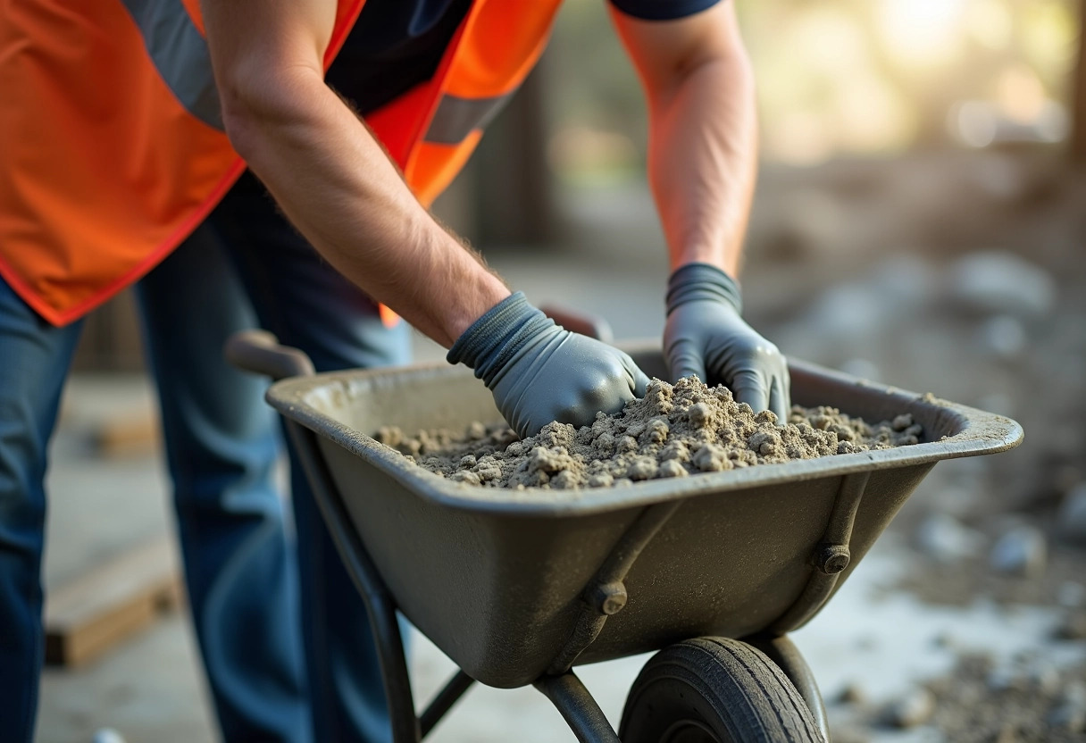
Q1. Measure the width of the gray work glove at (x=544, y=367) from the image.
A1. 0.10 metres

Q2. Can u tell how long the glove cuff at (x=498, y=336) is
A2. 0.09 metres

Q3. how far away is the wooden plank at (x=111, y=603) from the camera in this shot
A3. 2.38 metres

Q4. camera to the glove cuff at (x=498, y=336) distance pls
A4. 1.39 metres

